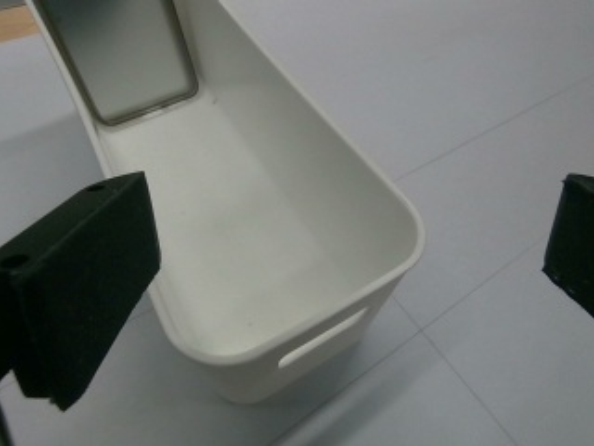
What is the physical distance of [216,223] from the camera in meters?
0.255

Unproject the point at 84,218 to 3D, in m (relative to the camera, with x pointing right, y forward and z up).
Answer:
(-0.036, 0.070, 0.001)

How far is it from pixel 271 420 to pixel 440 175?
0.198 meters

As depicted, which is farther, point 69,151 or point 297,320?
point 69,151

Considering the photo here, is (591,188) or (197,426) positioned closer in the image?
(591,188)

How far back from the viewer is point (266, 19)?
39.9cm

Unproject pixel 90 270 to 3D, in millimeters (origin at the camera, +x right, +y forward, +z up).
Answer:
(-35, 70, -8)

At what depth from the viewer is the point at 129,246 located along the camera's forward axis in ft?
0.269

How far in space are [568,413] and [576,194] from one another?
0.180 m

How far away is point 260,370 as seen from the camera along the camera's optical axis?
0.136m

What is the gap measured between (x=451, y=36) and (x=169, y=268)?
355 mm

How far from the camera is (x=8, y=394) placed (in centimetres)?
19.7

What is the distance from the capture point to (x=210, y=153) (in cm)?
28.9

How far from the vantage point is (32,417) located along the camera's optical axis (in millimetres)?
192

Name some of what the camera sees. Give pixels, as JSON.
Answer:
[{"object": "slot handle", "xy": [323, 337]}]

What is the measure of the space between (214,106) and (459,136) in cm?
19.4

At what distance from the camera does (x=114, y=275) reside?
0.077m

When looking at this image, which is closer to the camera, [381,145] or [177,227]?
[177,227]
